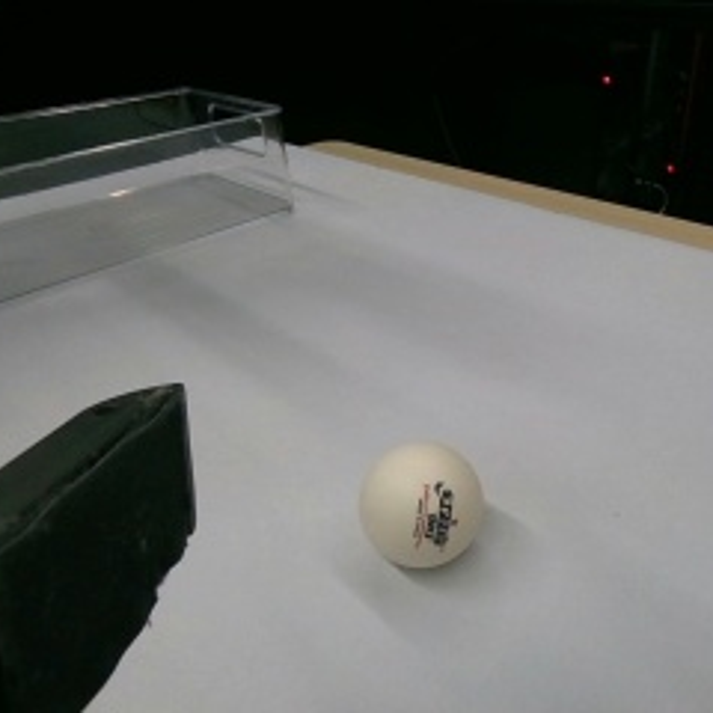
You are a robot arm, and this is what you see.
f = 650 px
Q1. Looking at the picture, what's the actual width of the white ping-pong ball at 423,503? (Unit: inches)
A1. 1.5 inches

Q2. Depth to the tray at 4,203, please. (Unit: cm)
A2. 35.9 centimetres

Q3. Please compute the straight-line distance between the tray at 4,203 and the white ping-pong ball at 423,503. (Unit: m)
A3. 0.319 metres

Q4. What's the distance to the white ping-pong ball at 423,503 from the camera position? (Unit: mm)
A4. 192 millimetres

